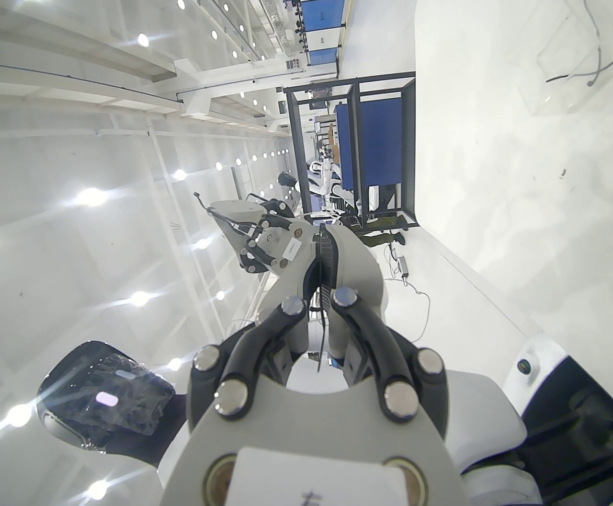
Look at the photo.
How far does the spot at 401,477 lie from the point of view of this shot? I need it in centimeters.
It's roughly 4.5 cm from the lens.
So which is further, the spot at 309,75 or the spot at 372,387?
The spot at 309,75 is farther.
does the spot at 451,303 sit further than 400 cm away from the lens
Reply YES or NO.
NO
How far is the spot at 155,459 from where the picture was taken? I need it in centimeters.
I'd say 37.1 cm.
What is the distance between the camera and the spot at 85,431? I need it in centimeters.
It's roughly 32.0 cm from the lens.
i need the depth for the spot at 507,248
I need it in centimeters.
Close to 35.7 cm.
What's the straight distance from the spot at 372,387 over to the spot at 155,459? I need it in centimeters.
56.3 cm or so.
